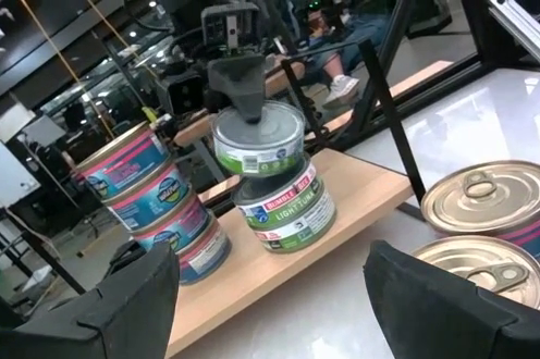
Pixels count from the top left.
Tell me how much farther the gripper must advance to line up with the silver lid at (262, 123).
23.5 centimeters
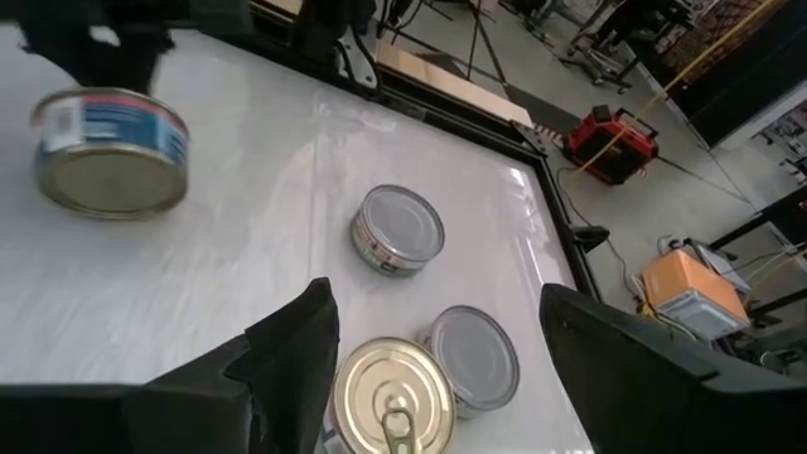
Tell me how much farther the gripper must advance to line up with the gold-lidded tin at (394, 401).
10.7 centimeters
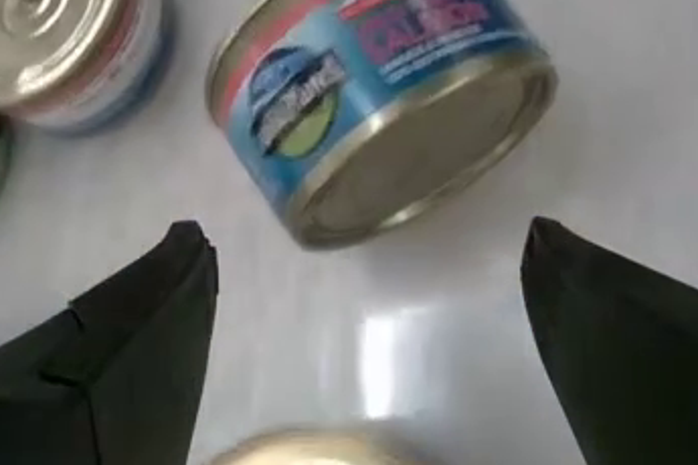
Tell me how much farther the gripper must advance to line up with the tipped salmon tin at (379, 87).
3.9 centimeters
